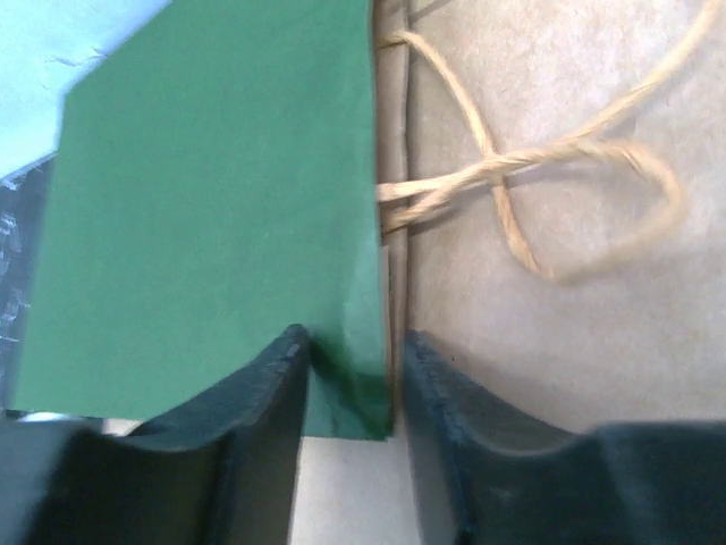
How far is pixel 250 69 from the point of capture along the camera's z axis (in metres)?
0.190

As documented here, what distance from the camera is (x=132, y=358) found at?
0.208m

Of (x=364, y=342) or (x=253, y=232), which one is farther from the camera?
(x=253, y=232)

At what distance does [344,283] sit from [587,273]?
0.067 metres

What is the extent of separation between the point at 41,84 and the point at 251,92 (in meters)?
0.227

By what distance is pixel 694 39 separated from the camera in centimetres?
11.8

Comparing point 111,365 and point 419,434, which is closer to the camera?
point 419,434

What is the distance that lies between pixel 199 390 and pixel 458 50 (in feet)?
0.491

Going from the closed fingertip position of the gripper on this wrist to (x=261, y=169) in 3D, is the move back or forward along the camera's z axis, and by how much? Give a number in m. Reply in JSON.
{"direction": "forward", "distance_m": 0.029}

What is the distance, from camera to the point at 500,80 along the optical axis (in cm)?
15.2

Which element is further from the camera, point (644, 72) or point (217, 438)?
point (644, 72)

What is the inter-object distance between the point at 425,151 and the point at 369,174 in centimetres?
2.6

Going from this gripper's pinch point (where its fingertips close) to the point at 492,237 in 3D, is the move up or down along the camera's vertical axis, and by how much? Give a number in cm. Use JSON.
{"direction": "up", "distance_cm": 2.9}

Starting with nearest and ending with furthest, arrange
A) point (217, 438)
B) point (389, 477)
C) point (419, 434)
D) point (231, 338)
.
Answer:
point (217, 438) → point (419, 434) → point (389, 477) → point (231, 338)

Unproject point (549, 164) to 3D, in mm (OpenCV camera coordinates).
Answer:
(52, -30, 136)

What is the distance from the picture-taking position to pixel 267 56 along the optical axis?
0.609ft

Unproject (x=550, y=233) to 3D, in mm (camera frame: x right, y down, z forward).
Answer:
(50, -10, 131)

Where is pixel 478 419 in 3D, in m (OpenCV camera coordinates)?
(0.018, 0.023, 0.077)

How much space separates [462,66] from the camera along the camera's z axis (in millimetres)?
162

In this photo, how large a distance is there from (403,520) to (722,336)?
0.095 m

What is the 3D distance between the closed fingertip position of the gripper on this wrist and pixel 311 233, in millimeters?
36

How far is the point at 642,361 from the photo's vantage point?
0.110m

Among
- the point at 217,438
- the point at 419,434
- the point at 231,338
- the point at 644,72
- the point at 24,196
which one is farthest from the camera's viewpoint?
the point at 24,196

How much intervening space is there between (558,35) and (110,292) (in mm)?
210

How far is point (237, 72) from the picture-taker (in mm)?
195

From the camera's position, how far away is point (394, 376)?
139mm

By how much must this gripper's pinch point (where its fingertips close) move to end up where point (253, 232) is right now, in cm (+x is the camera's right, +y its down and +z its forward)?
(-3.6, -3.4, 2.6)
